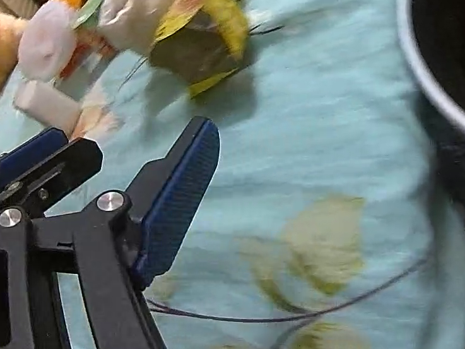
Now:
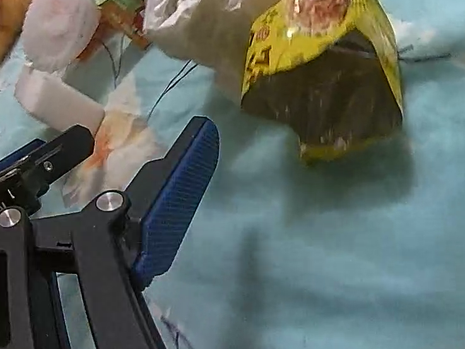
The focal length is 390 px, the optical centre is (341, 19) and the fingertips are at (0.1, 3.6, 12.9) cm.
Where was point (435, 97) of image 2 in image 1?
[272, 54]
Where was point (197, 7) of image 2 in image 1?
[129, 12]
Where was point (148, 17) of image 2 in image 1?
[100, 21]
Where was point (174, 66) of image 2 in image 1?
[129, 65]
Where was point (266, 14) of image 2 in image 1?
[166, 11]
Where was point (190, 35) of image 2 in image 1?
[128, 31]
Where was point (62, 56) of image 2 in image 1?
[48, 70]
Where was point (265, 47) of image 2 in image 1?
[162, 27]
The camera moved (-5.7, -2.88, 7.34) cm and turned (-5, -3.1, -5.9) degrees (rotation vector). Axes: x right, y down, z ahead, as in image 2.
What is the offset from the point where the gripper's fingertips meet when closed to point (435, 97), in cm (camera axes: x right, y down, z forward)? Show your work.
Match in image 1: (272, 54)
Lens distortion: small
With the camera's turn undone = (272, 54) rotated by (5, 3.1, 5.9) degrees = (292, 14)
Disparity in x = 292 - 435 = -143 px
Pixels from centre = 292 - 341 = -49 px
Depth = (focal length * move right - pixels from centre * move ahead) / disparity = (390 * (-5.7) - (-49) * 7.34) / (-143) = (-2223 - (-359.66)) / (-143) = -1863.34 / (-143) = 13.0 cm
Right of the camera: about 3.3 cm
Down from the camera: about 2.7 cm
Offset = (right, down, depth) - fingertips = (3.3, 2.7, 13.0) - (0.1, 3.6, 12.9) = (3.2, -0.9, 0.1) cm
Between the fingers? maybe
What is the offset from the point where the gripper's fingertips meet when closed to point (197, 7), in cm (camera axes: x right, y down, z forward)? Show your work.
Match in image 1: (129, 12)
Lens distortion: too large to triangulate
Depth: about 12.9 cm
Right of the camera: about -5.0 cm
Down from the camera: about -0.4 cm
Offset = (right, down, depth) - fingertips = (-5.0, -0.4, 12.9) - (0.1, 3.6, 12.9) = (-5.1, -4.0, 0.0) cm
Between the fingers? no
